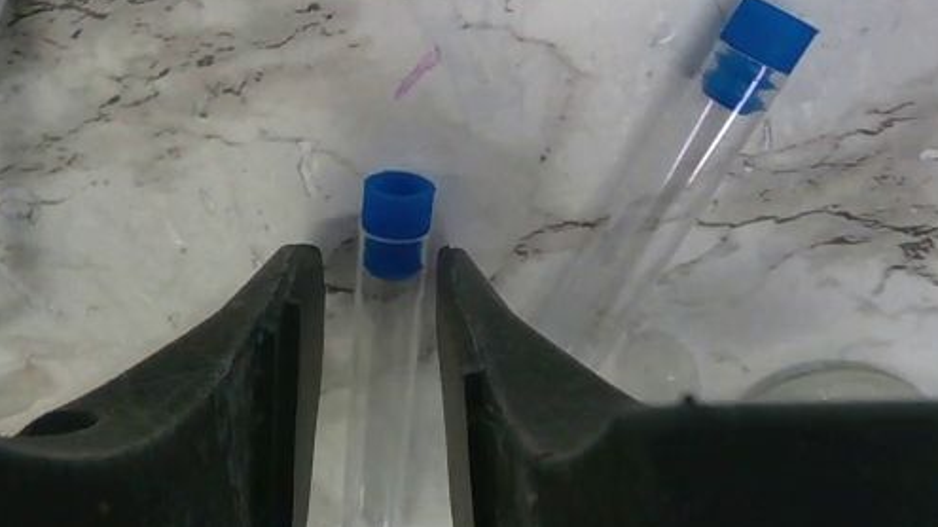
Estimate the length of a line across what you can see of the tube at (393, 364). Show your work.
Actual span: about 1.2 cm
Edge pixels: (355, 361), (416, 366)
Span in the image = sqrt((416 - 355)^2 + (366 - 361)^2) = 61 px
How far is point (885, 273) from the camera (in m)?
0.149
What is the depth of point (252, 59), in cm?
14.5
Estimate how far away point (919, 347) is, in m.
0.154
